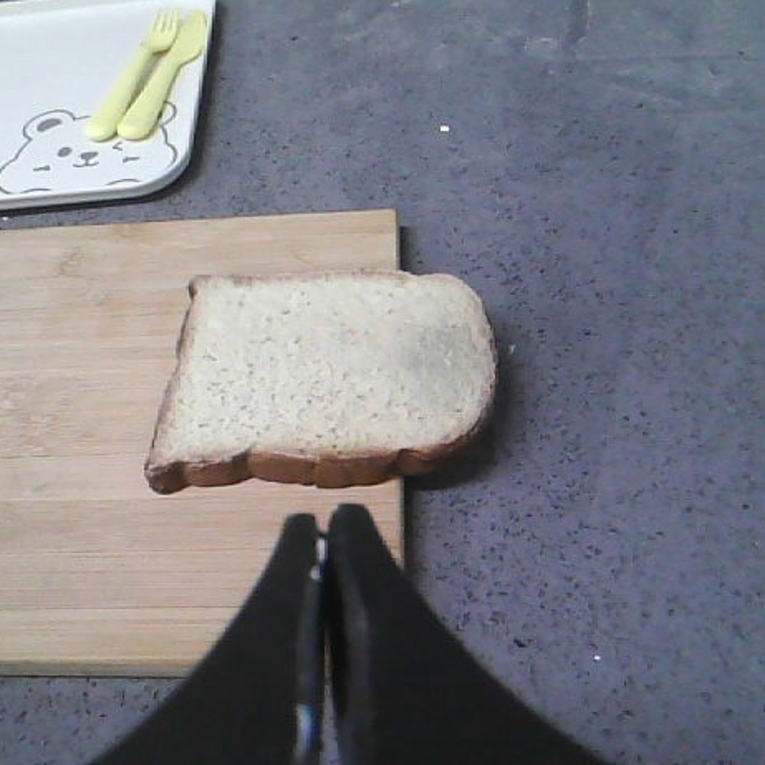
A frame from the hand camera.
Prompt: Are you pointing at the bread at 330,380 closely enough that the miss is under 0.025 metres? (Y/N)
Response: N

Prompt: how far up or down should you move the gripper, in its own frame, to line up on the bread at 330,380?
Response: 0.060 metres down

